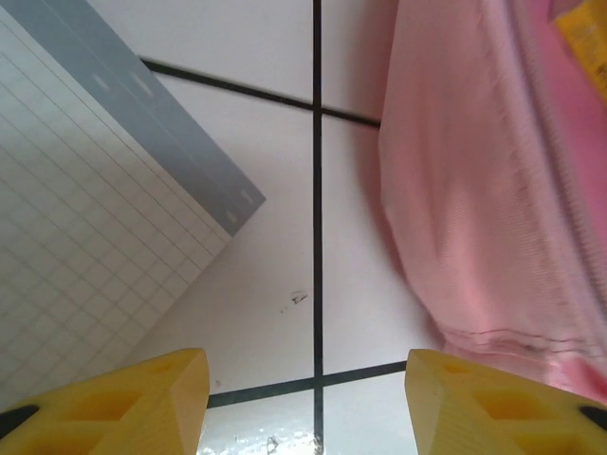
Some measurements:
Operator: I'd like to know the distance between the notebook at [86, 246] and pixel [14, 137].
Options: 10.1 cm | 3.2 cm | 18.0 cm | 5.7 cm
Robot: 3.2 cm
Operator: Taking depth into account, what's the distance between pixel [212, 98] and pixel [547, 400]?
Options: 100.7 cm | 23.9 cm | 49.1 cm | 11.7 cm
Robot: 11.7 cm
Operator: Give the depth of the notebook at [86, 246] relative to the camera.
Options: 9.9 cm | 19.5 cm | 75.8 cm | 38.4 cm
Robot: 9.9 cm
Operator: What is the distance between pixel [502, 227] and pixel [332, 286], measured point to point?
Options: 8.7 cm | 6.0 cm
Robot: 6.0 cm
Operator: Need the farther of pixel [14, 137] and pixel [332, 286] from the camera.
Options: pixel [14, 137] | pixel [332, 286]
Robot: pixel [332, 286]
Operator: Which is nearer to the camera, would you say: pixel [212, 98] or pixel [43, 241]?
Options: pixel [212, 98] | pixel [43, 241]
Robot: pixel [43, 241]
